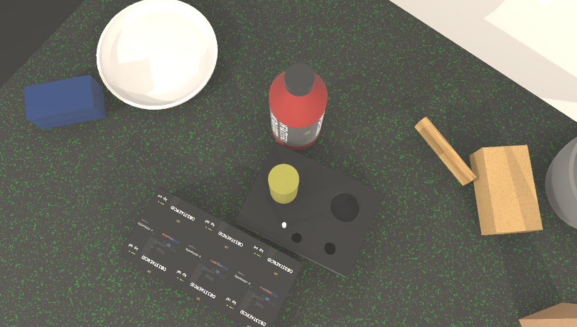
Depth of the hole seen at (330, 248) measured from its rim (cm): 2
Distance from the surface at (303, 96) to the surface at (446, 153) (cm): 22
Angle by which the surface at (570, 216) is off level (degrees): 80
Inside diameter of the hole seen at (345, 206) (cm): 4
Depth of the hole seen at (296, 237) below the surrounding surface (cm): 2
